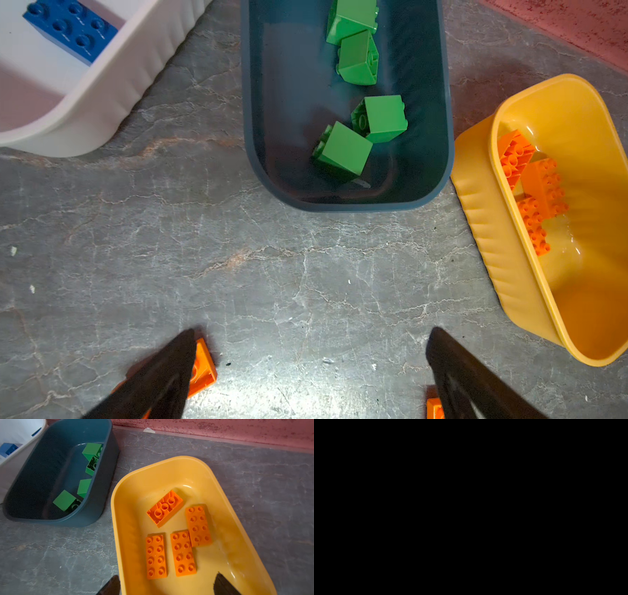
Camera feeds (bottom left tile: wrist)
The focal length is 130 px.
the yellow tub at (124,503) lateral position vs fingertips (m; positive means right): -0.069
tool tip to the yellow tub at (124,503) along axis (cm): 14.0
